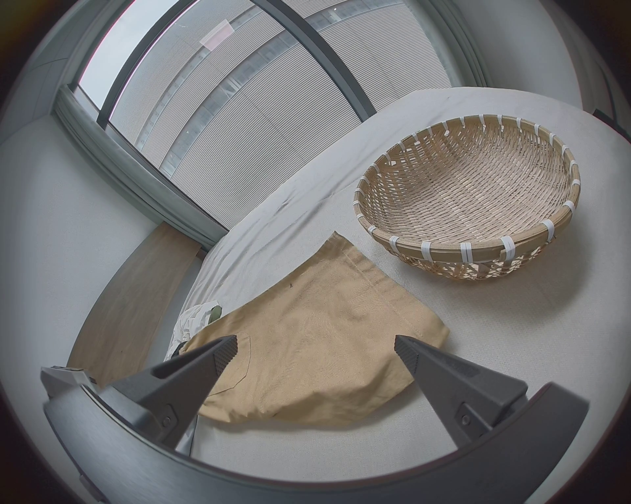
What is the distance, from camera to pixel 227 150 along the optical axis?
99.4 centimetres

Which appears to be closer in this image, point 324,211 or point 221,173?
point 324,211

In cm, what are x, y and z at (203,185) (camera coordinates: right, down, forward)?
(-85.4, -51.7, 111.0)

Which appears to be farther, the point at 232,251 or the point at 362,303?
the point at 232,251

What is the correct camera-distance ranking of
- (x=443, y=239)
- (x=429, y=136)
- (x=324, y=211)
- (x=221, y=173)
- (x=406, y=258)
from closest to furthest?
(x=406, y=258) → (x=443, y=239) → (x=429, y=136) → (x=324, y=211) → (x=221, y=173)

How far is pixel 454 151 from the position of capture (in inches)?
8.32

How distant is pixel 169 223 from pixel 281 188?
982mm

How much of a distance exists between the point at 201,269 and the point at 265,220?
74.9 centimetres

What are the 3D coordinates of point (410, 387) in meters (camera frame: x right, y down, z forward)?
(0.086, 0.121, 0.115)

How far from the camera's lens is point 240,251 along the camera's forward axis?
0.69m

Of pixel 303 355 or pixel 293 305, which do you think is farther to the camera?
pixel 293 305

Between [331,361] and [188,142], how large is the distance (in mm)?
1488

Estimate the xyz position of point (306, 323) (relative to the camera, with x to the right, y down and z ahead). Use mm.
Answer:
(-11, 96, 221)

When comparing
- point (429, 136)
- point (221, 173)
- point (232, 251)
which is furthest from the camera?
point (221, 173)

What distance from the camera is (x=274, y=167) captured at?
1109 millimetres

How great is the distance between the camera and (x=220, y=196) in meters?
1.18

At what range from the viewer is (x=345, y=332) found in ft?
0.57

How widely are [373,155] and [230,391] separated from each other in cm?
64.4

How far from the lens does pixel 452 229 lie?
0.18 metres

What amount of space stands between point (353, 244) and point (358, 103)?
108.8cm

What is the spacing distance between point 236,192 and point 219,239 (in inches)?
16.03

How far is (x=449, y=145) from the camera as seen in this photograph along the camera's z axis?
0.21 m

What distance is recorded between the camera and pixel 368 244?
25.7cm
